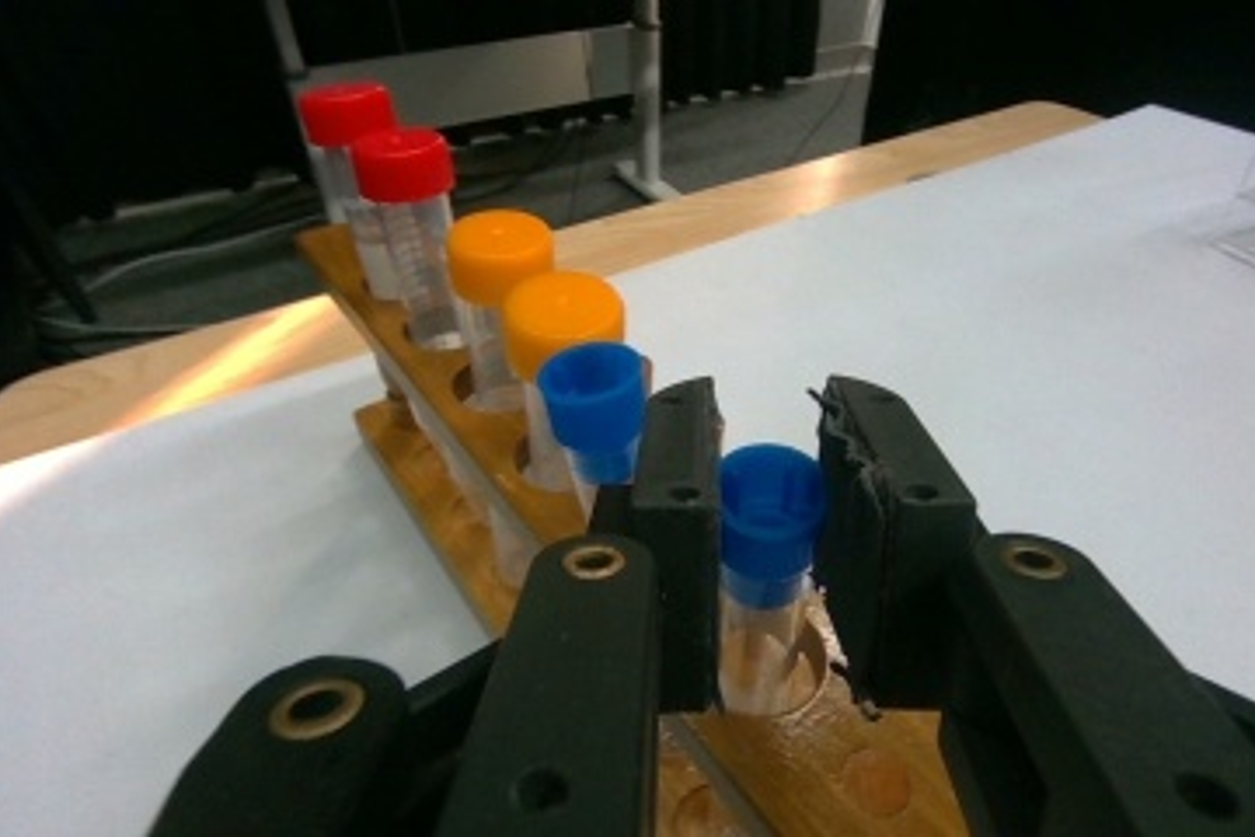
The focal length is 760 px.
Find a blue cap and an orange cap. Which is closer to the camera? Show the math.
Blue cap: pixel (772, 476), depth ~ 9.7 cm
Orange cap: pixel (559, 305), depth ~ 13.2 cm
Depths: 9.7 < 13.2
Closer: blue cap
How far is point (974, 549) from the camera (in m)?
0.072
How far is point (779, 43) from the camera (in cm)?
249.2
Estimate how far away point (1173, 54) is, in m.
1.056
